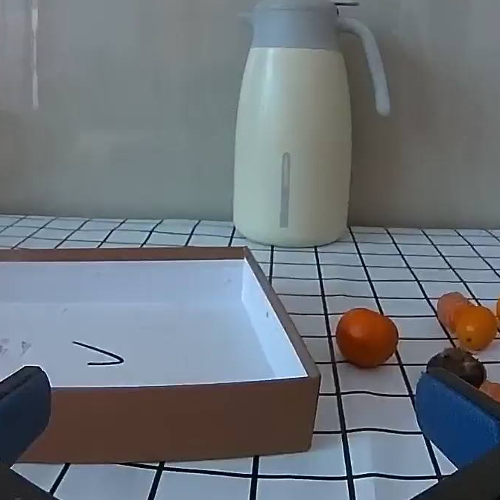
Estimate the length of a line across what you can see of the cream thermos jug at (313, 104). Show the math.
Real span: about 27.2 cm
Edges: (302, 246), (322, 1)
Apparent span = sqrt((322 - 302)^2 + (246 - 1)^2) = 246 px
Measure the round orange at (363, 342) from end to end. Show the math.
Real span: about 3.8 cm
Edges: (353, 364), (377, 312)
Apparent span = sqrt((377 - 353)^2 + (364 - 312)^2) = 57 px
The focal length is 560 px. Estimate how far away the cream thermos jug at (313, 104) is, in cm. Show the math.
Distance from the camera = focal length * real span / apparent span = 560 * 27.2 / 246 = 61.9 cm
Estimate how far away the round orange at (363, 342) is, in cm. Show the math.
Distance from the camera = focal length * real span / apparent span = 560 * 3.8 / 57 = 37.3 cm
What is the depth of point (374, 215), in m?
0.723
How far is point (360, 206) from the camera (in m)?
0.721
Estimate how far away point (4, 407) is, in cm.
10.5
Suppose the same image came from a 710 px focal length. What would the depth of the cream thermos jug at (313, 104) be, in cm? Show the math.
Distance from the camera = focal length * real span / apparent span = 710 * 27.2 / 246 = 78.5 cm
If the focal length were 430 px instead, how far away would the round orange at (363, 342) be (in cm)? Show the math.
Distance from the camera = focal length * real span / apparent span = 430 * 3.8 / 57 = 28.7 cm
